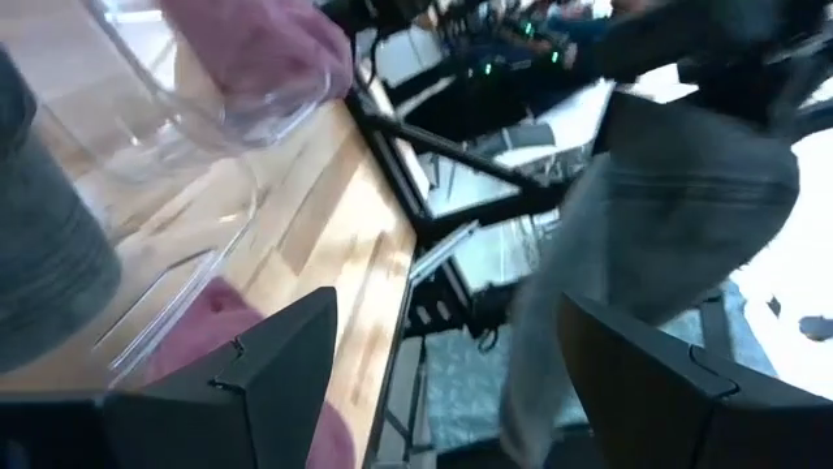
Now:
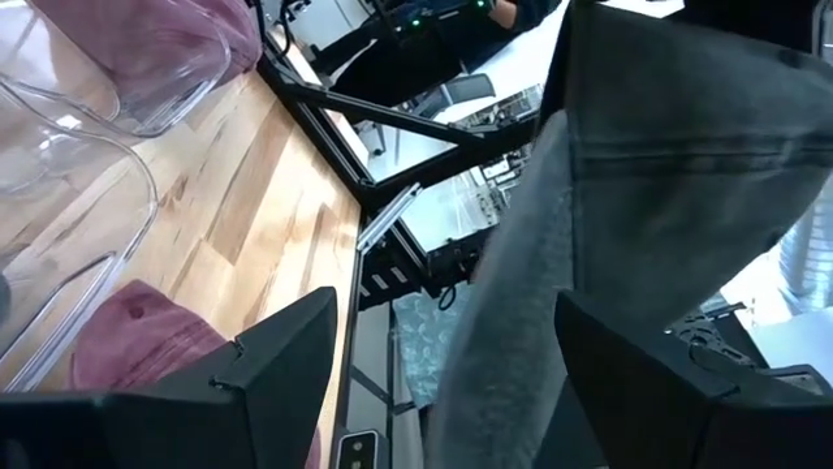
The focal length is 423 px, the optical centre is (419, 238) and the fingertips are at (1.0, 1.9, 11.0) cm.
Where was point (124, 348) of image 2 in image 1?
[206, 337]
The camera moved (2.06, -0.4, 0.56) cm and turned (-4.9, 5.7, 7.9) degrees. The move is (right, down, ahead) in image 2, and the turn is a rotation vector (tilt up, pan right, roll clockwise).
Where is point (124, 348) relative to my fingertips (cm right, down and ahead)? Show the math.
In image 1: (206, 337)
Lens distortion: small
With the camera's turn undone = (206, 337) rotated by (4.9, -5.7, -7.9) degrees = (169, 336)
Parallax in x = 169 - 124 = 45 px
Pixels from centre = 169 - 419 = -250 px
Depth = (focal length * move right - pixels from centre * move ahead) / parallax = (423 * 2.06 - (-250) * 0.56) / 45 = (871.38 - (-140)) / 45 = 1011.38 / 45 = 22.5 cm
Right of the camera: about -15.9 cm
Down from the camera: about 5.9 cm
Offset = (right, down, depth) - fingertips = (-15.9, 5.9, 22.5) - (1.0, 1.9, 11.0) = (-16.9, 4.0, 11.5) cm
Between the fingers? no
